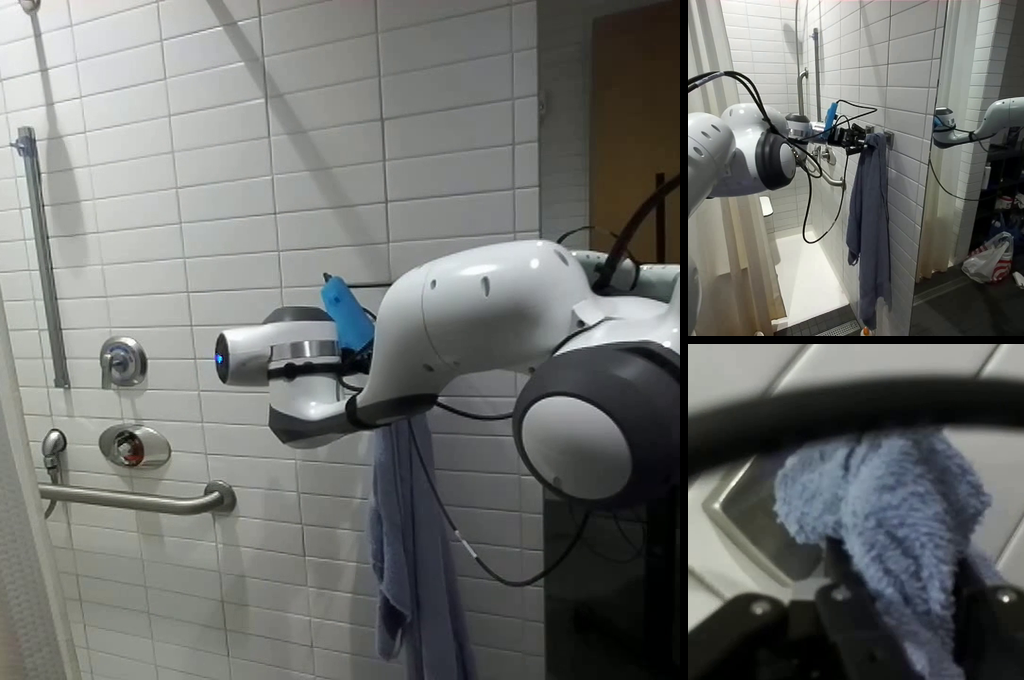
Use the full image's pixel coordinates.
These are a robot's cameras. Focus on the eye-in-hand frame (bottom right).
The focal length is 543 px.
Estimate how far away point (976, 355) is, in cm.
28.5
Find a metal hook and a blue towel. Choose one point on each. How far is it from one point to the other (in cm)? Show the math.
Metal hook: at (765, 528), depth ≈ 21.6 cm
Blue towel: at (899, 511), depth ≈ 14.2 cm
Gap across the image ≈ 3.9 cm
Depth gap = 21.6 − 14.2 = 7.4 cm
Straight-line distance = √(gap across the image² + depth gap²) = √(3.9² + 7.4²) = 8.4 cm
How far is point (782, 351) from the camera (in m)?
0.23
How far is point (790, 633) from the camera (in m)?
0.12
